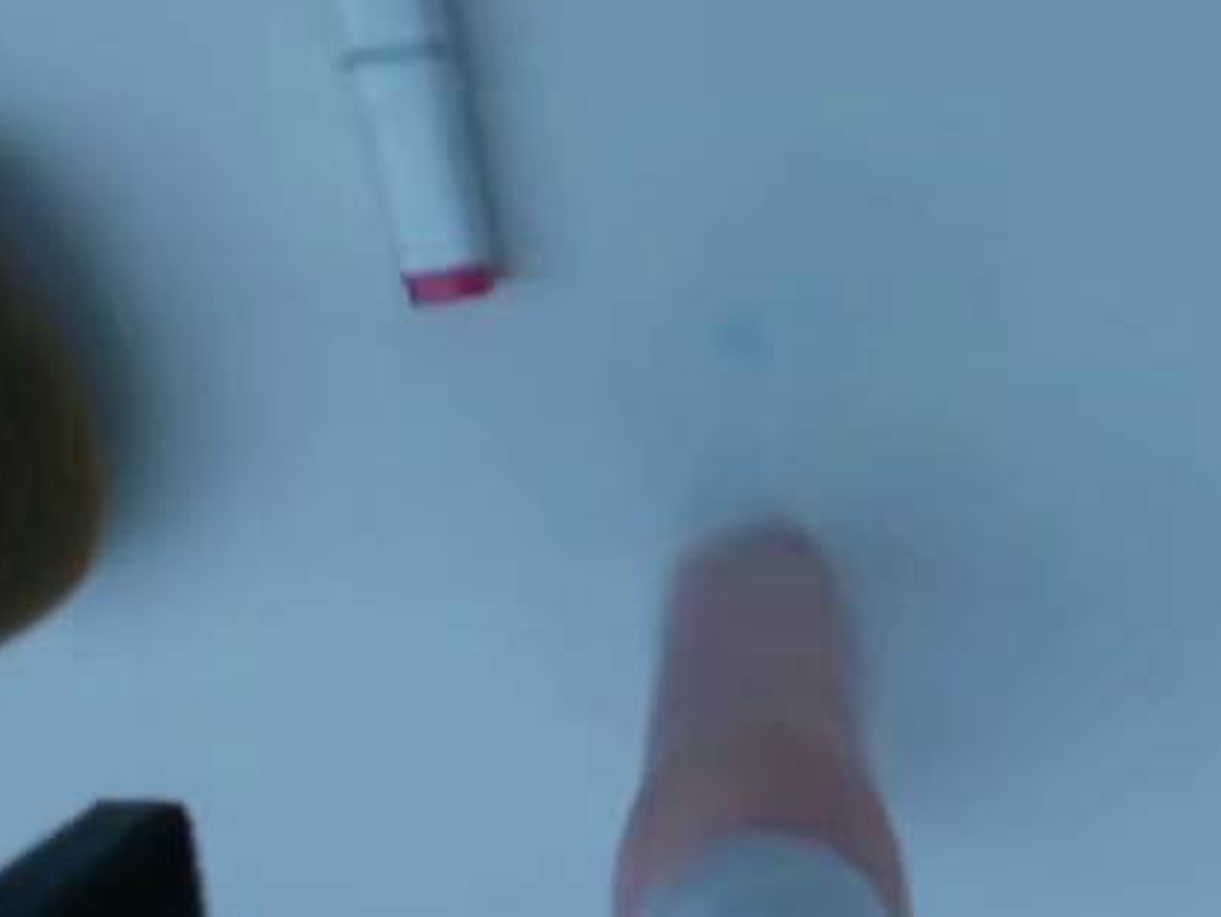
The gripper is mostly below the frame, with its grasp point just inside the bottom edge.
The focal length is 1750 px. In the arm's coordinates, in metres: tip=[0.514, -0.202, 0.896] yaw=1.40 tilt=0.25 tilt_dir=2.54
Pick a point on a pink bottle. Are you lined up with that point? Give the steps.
Pink bottle: at (758, 813)
Where the gripper would land: (735, 454)
Offset right in the image ≈ -0.004 m
Offset up in the image ≈ -0.022 m
Image right, in the arm's axes = (cos(yaw), sin(yaw)) = (cos(1.40), sin(1.40)) = (0.170, 0.985)
Image up, in the arm's axes = (-sin(yaw), cos(yaw)) = (-0.985, 0.170)
Move = offset right × image right + offset up × image up = -0.004 × (0.170, 0.985) + (-0.022) × (-0.985, 0.170) = (0.021, -0.008) m
New position = tip + move = (0.514, -0.202) + (0.021, -0.008) = (0.535, -0.210) m
Distance to move = √(0.021² + (-0.008)²) = 0.022 m
Lined up (within 0.02 m)? 0.022 ≥ 0.02, so no
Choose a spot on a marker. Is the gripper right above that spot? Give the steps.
Marker: at (389, 10)
Where the gripper would land: (735, 454)
Offset right in the image ≈ -0.049 m
Offset up in the image ≈ 0.068 m
Image right, in the arm's axes = (cos(yaw), sin(yaw)) = (cos(1.40), sin(1.40)) = (0.170, 0.985)
Image up, in the arm's axes = (-sin(yaw), cos(yaw)) = (-0.985, 0.170)
Move = offset right × image right + offset up × image up = -0.049 × (0.170, 0.985) + 0.068 × (-0.985, 0.170) = (-0.075, -0.037) m
New position = tip + move = (0.514, -0.202) + (-0.075, -0.037) = (0.439, -0.239) m
Distance to move = √((-0.075)² + (-0.037)²) = 0.084 m
Lined up (within 0.02 m)? 0.084 ≥ 0.02, so no
